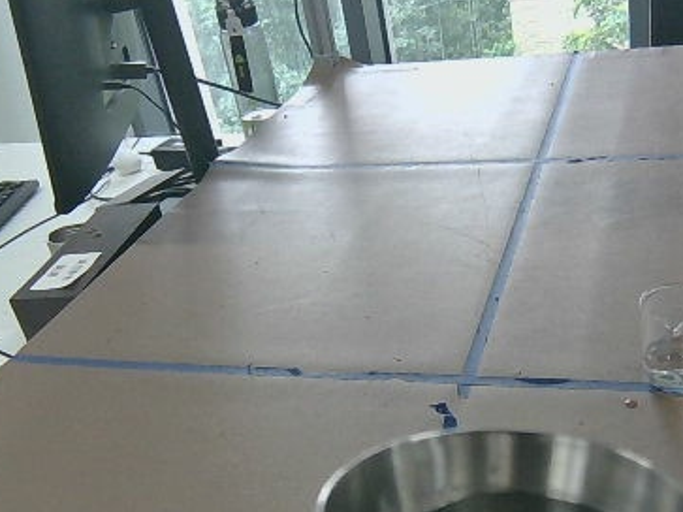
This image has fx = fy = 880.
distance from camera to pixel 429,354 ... 663 millimeters
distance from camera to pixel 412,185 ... 954 millimeters
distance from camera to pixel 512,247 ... 788 millimeters
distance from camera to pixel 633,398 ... 571 millimeters
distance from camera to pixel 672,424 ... 538 millimeters
